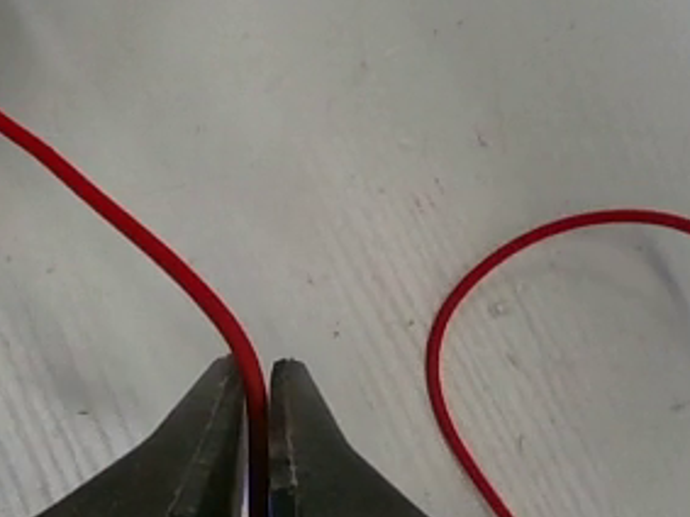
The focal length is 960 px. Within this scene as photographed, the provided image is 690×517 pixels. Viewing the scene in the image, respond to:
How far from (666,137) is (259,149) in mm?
97

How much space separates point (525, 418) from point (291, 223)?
0.234ft

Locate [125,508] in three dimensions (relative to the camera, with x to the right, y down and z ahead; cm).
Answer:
(-2.0, 2.3, 8.7)

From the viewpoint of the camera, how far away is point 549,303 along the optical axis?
0.227 meters

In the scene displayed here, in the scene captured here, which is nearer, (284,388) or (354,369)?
(284,388)

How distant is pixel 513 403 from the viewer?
22.4cm

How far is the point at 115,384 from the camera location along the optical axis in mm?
222

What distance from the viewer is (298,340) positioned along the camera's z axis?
0.224 meters

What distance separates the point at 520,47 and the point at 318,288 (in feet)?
0.248

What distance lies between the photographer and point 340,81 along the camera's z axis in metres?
0.230

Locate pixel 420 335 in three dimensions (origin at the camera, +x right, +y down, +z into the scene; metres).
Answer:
(0.018, 0.018, 0.225)

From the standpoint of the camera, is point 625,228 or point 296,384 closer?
point 296,384

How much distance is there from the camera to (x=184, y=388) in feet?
0.730

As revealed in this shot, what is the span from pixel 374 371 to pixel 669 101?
0.313 feet

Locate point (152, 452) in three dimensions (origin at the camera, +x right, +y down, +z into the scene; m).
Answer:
(-0.021, 0.021, 0.103)

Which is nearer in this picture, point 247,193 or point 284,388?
point 284,388

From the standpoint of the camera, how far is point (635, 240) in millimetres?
229

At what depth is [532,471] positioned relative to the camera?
22.3 cm

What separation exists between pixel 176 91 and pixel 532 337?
0.103m

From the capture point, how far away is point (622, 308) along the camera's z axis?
0.227 m

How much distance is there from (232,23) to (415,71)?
4.6 cm
